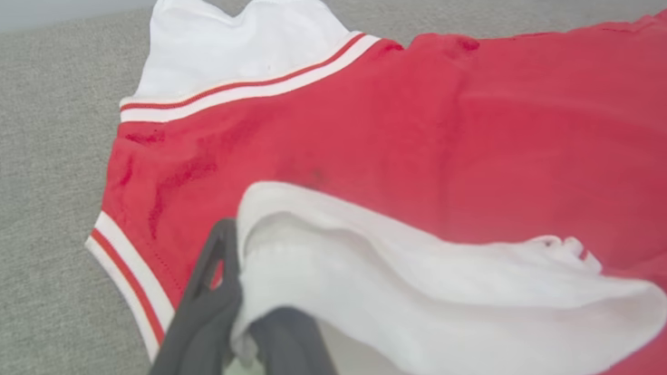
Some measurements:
Next: pixel (117, 298) or the garment located at (497, 141), which is closer to the camera?
pixel (117, 298)

Nearer to camera: pixel (142, 113), or pixel (343, 26)?
pixel (142, 113)

Which of pixel (190, 179) or pixel (488, 55) is the shorter distance from the camera?
pixel (190, 179)

Has pixel (179, 237) got more than 0.096 meters of space between it and the camera?
yep

Let me know the depth of pixel (122, 357).
0.159 meters

Length of the straight line joining pixel (343, 26) and the garment located at (497, 141)?
0.122 meters

